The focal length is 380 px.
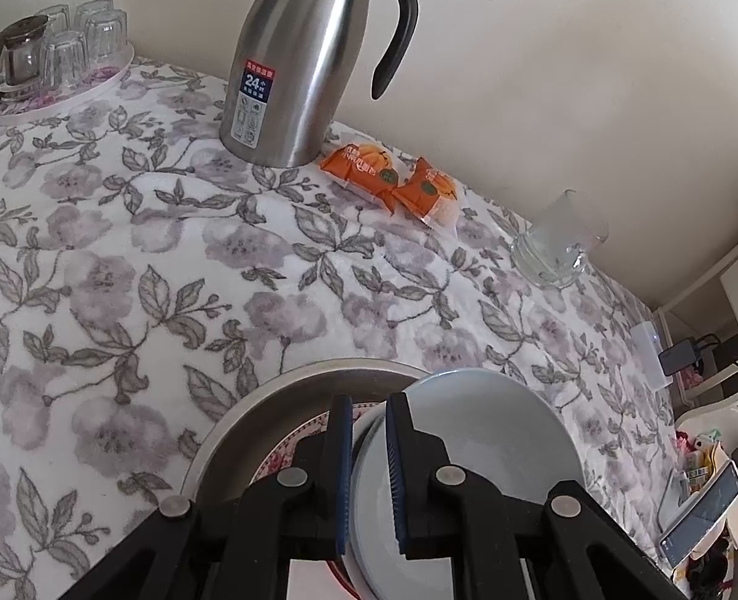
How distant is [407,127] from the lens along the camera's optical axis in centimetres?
50.8

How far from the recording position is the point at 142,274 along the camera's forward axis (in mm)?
268

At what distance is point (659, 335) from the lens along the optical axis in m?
0.583

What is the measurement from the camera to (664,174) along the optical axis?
1.471 ft

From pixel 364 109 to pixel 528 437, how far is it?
0.490 m

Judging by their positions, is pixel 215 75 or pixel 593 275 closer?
pixel 215 75

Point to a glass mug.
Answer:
[559, 242]

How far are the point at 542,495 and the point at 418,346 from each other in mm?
201

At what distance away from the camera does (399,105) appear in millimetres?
484

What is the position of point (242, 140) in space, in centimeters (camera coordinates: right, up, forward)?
(-13.6, 17.2, 36.4)

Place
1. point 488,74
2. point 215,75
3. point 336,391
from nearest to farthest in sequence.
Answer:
point 336,391 < point 488,74 < point 215,75

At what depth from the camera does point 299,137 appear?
1.224 feet

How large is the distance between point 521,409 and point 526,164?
0.476 m

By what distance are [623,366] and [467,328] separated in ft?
0.983

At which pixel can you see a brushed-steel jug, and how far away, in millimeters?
[304,64], 300 millimeters

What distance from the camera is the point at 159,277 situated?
0.274m

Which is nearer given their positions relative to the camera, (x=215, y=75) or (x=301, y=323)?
(x=301, y=323)

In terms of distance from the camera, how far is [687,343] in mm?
420

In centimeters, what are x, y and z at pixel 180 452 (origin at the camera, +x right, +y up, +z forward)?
(-12.6, -10.2, 21.6)
